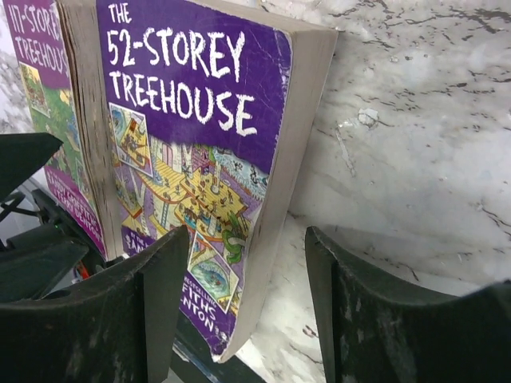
Question: which way to nudge the arm for the book @ (213, 84), left or right
Answer: left

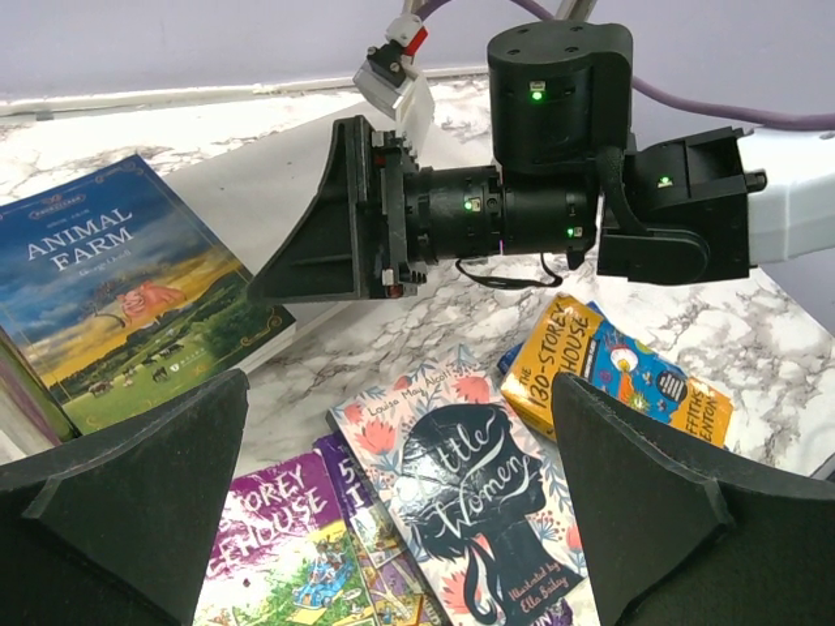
Question: which way to nudge the arm for the book @ (474, 494), left or right
Answer: right

